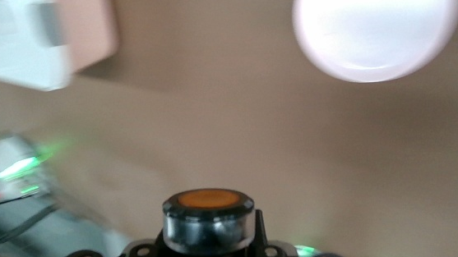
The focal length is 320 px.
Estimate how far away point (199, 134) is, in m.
0.64
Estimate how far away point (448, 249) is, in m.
0.51
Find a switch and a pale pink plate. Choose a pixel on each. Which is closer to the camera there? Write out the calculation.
Switch: at (209, 217), depth ~ 11.0 cm
Pale pink plate: at (377, 5), depth ~ 40.8 cm
Comparison: 11.0 < 40.8
Closer: switch
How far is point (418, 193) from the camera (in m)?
0.49
